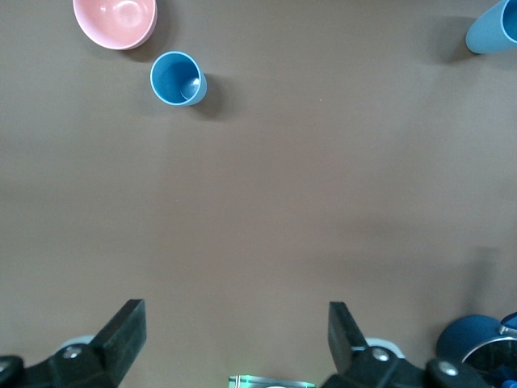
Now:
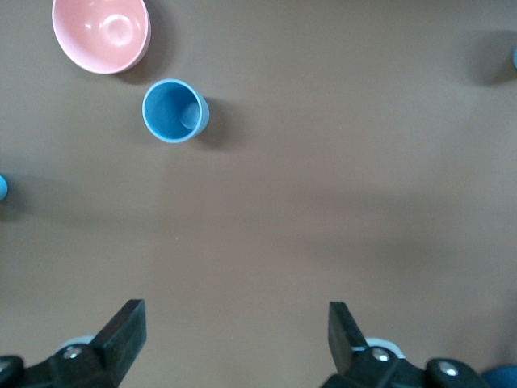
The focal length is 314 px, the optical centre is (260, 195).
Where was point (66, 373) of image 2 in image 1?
on the gripper
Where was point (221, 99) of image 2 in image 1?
[217, 74]
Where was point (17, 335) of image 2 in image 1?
[30, 292]
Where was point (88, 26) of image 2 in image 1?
[103, 9]
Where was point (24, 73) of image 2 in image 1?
[45, 51]
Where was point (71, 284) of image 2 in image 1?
[80, 243]
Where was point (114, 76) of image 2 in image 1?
[124, 54]
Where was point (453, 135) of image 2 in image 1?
[418, 106]
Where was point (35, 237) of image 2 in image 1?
[50, 199]
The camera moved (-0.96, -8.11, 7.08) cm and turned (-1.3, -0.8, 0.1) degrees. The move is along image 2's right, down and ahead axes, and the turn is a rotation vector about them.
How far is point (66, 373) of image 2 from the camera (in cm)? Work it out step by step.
Same point in image 1: it moves with the camera, so can't triangulate
Estimated depth ≈ 9.5 cm
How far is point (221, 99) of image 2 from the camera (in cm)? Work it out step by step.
Same point in image 1: (217, 74)
Lens distortion: small
Corrected for the turn = (217, 74) rotated by (1.3, 0.8, -0.1) degrees = (221, 66)
Parallax in y = 66 − 99 = -33 px
Pixels from centre = 66 − 195 = -129 px
Depth = (focal length × move down − pixels from centre × move ahead) ÷ parallax = (314 × (-8.11) − (-129) × 7.08) ÷ (-33) = (-2546.54 − (-913.32)) ÷ (-33) = -1633.22 ÷ (-33) = 49.5 cm
